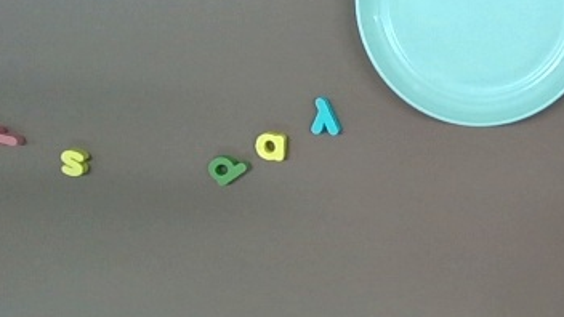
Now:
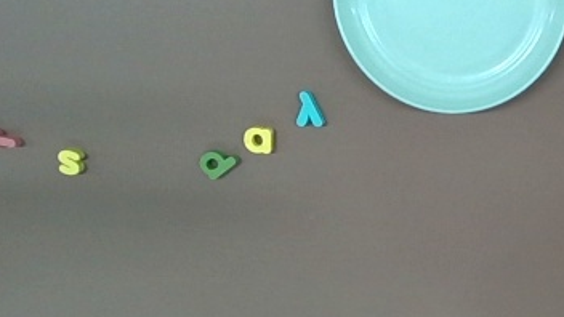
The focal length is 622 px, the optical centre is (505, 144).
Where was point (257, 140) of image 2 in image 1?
[269, 146]
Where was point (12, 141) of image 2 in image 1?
[13, 139]
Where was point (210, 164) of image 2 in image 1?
[220, 169]
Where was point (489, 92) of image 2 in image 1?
[513, 105]
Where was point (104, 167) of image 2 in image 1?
[109, 169]
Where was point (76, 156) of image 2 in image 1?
[79, 156]
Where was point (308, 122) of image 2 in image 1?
[323, 130]
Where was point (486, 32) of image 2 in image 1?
[512, 43]
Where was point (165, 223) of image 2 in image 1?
[170, 229]
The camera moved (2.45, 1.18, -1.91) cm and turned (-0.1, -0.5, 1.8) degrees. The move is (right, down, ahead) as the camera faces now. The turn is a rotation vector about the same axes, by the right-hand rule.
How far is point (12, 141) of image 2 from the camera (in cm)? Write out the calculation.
Same point in image 1: (13, 139)
Lens distortion: too large to triangulate
Depth by eye ≈ 57.6 cm
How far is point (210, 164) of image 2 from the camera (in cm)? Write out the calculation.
Same point in image 1: (220, 169)
Lens distortion: small
Without the rotation = (220, 169) rotated by (0.1, 0.5, -1.8) degrees = (227, 177)
Disparity in x = 227 − 210 = 17 px
Pixels from centre = 227 − 505 = -278 px
Depth = (focal length × move right − pixels from centre × move ahead) ÷ disparity = (622 × 2.45 − (-278) × (-1.91)) ÷ 17 = (1523.9 − 530.98) ÷ 17 = 992.92 ÷ 17 = 58.4 cm
